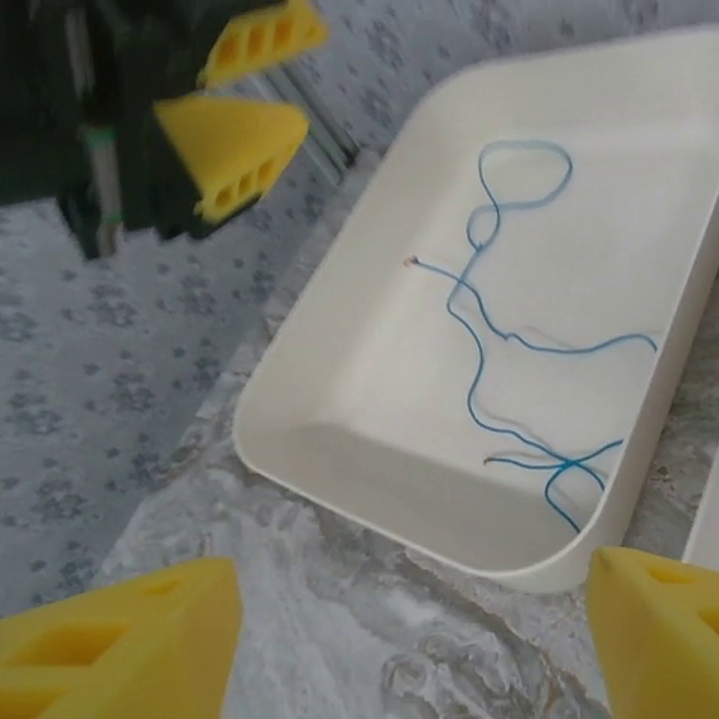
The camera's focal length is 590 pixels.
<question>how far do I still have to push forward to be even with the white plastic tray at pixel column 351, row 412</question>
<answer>Estimated 31.8 centimeters.</answer>
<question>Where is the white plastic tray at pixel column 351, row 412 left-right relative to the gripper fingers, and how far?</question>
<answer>Around 4.1 centimeters left.</answer>
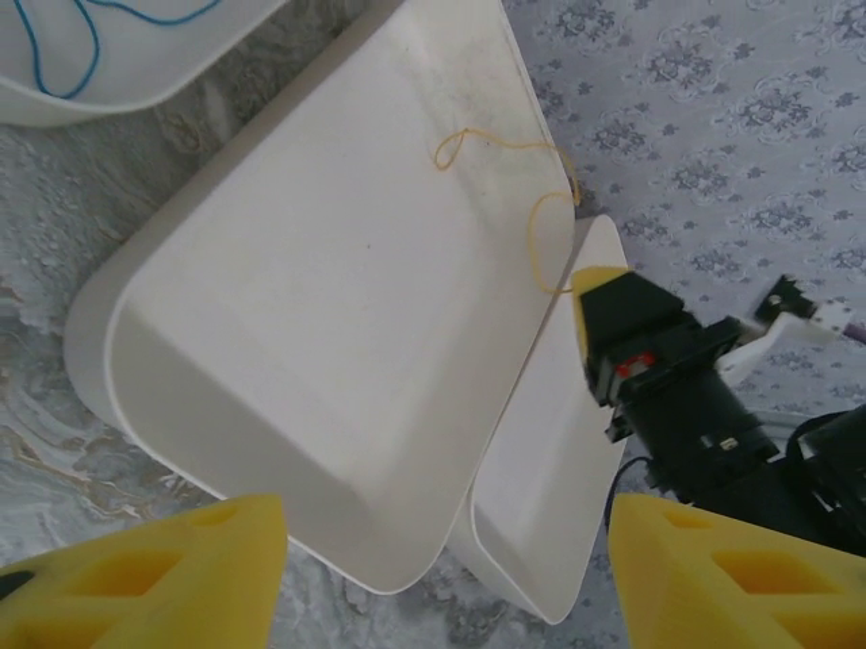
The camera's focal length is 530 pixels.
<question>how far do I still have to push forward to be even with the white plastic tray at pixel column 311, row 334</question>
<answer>Estimated 24.0 centimeters.</answer>
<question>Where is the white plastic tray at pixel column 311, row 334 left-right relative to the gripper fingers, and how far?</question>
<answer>Around 8.7 centimeters left.</answer>
